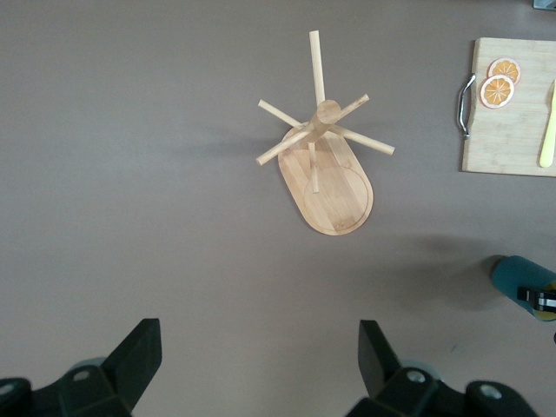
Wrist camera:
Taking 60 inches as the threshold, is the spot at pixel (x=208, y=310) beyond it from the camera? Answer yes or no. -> No.
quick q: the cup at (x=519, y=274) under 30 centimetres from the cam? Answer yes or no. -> No.
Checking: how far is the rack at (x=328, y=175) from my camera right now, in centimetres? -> About 61.8 centimetres.
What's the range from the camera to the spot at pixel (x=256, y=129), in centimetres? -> About 61.7 centimetres.
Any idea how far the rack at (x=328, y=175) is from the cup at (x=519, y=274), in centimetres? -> About 36.8 centimetres.
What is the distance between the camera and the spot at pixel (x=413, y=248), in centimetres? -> About 64.6 centimetres.
